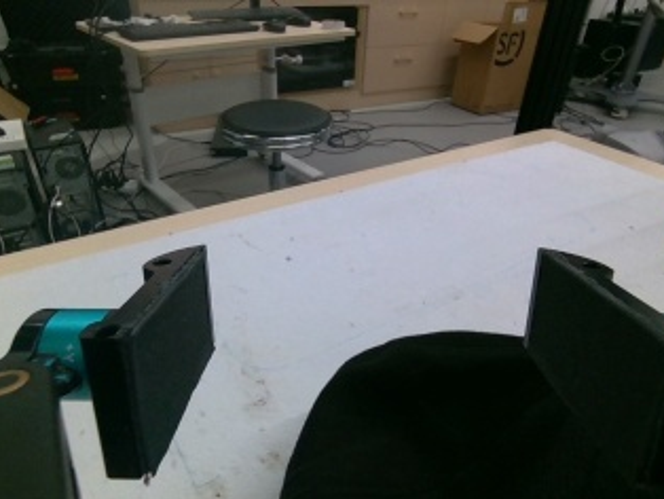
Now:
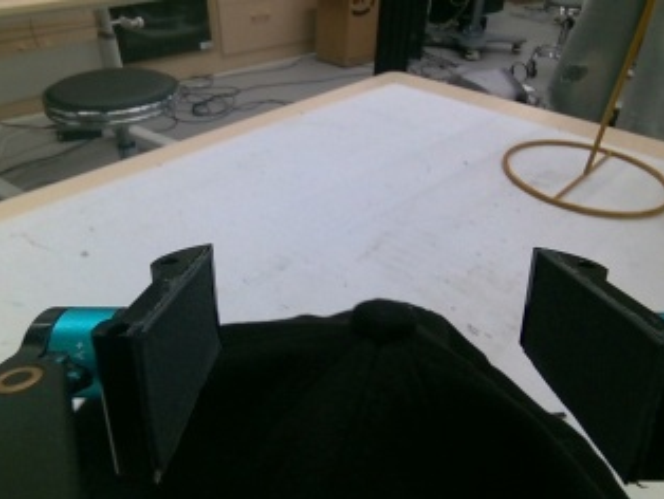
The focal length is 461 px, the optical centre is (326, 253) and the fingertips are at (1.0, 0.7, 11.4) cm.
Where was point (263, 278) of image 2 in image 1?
[440, 303]
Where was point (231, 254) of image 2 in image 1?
[410, 278]
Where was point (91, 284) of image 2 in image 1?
[297, 284]
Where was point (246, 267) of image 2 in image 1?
[424, 292]
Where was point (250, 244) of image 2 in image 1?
[426, 272]
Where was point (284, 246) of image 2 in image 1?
[457, 279]
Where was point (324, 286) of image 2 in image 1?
[496, 320]
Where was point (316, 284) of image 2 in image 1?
[488, 317]
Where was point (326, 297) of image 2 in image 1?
[498, 329]
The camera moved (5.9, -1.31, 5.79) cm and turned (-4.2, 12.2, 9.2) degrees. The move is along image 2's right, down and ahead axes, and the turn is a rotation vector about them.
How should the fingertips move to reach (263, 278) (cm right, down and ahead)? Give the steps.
Match in image 1: (440, 303)
Lens distortion: small
With the camera's turn undone = (440, 303) rotated by (4.2, -12.2, -9.2) degrees = (343, 258)
Parallax in x = 343 - 263 = 80 px
Pixels from centre = 343 - 326 = 17 px
Depth = (focal length * move right - pixels from centre * move ahead) / parallax = (461 * 5.9 - 17 * 5.79) / 80 = (2719.9 - 98.43) / 80 = 2621.47 / 80 = 32.8 cm
Right of the camera = (x - centre x) * depth / focal length = (263 - 326) * 32.8 / 461 = -4.5 cm
Down from the camera = (y - centre y) * depth / focal length = (278 - 253) * 32.8 / 461 = 1.8 cm
From the fingertips = (right, down, depth) - fingertips = (-4.5, 1.8, 32.8) - (1.0, 0.7, 11.4) = (-5.5, 1.1, 21.4) cm
If I closed now, would that point be between the fingertips? no
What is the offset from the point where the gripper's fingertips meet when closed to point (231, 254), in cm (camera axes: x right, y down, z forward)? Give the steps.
Match in image 1: (410, 278)
Lens distortion: small
With the camera's turn undone = (410, 278) rotated by (4.2, -12.2, -9.2) degrees = (311, 238)
Parallax in x = 311 - 231 = 80 px
Pixels from centre = 311 - 326 = -15 px
Depth = (focal length * move right - pixels from centre * move ahead) / parallax = (461 * 5.9 - (-15) * 5.79) / 80 = (2719.9 - (-86.85)) / 80 = 2806.75 / 80 = 35.1 cm
Right of the camera = (x - centre x) * depth / focal length = (231 - 326) * 35.1 / 461 = -7.2 cm
Down from the camera = (y - centre y) * depth / focal length = (254 - 253) * 35.1 / 461 = 0.1 cm
From the fingertips = (right, down, depth) - fingertips = (-7.2, 0.1, 35.1) - (1.0, 0.7, 11.4) = (-8.2, -0.6, 23.7) cm
If I closed now, would that point be between the fingertips? no
